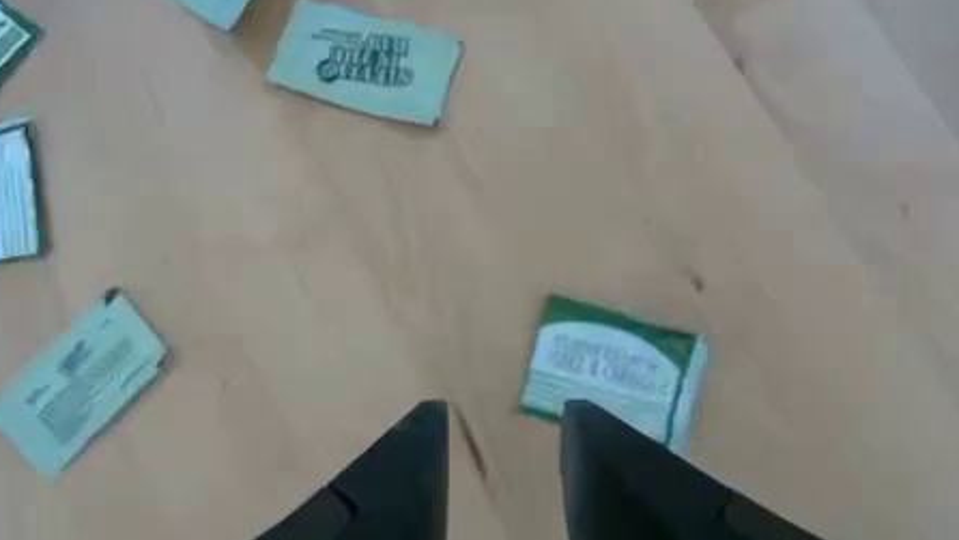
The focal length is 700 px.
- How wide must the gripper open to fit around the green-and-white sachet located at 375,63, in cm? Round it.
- 3cm.
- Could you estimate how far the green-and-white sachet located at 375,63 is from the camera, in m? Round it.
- 0.24m.
